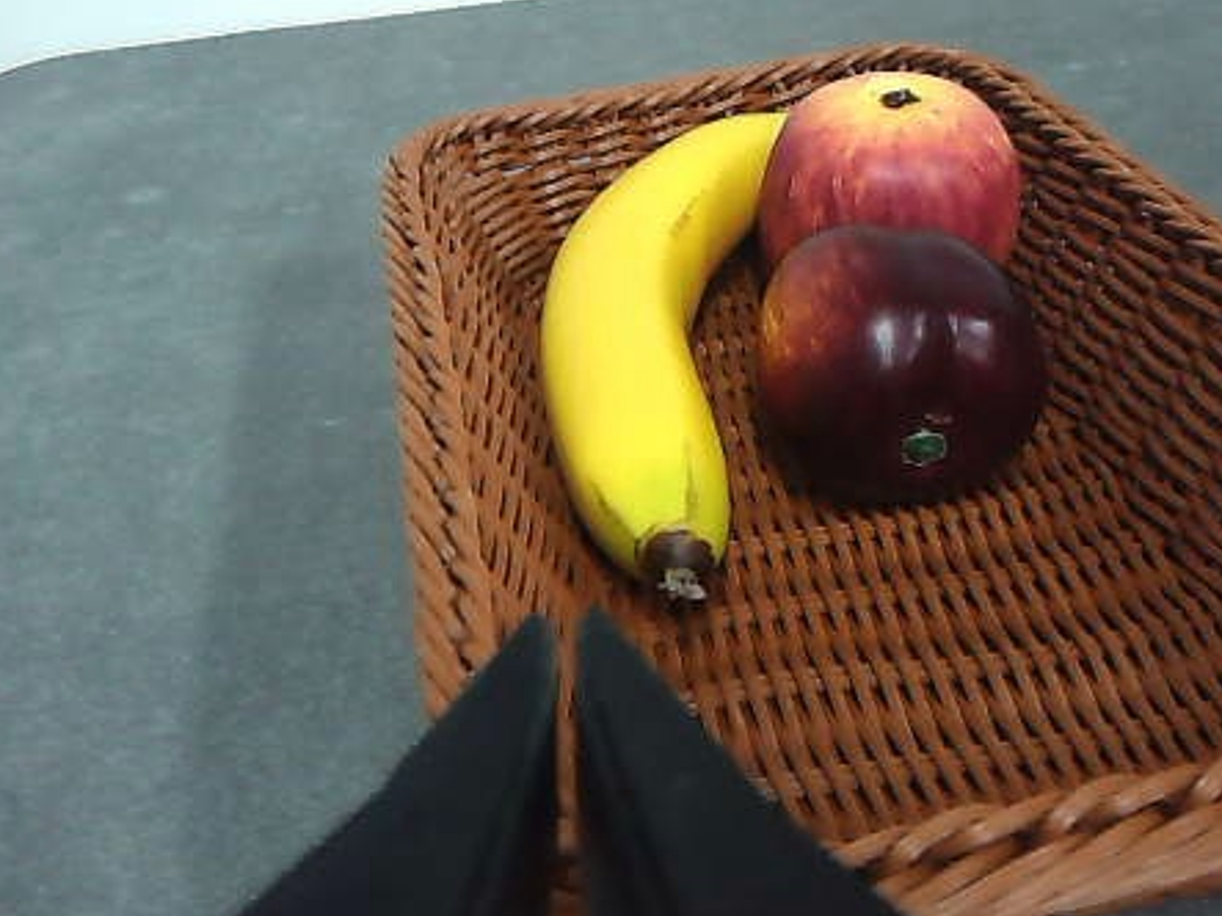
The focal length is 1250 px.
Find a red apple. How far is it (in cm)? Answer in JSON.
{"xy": [892, 161], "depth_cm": 31.6}
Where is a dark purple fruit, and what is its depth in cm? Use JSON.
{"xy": [897, 360], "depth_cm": 27.1}
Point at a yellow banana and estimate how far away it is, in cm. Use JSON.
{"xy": [633, 349], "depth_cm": 29.2}
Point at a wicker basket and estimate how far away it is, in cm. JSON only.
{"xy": [1212, 514], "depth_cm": 27.2}
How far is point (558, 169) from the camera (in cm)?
39.7
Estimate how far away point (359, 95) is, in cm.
60.0
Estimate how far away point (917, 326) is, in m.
0.271
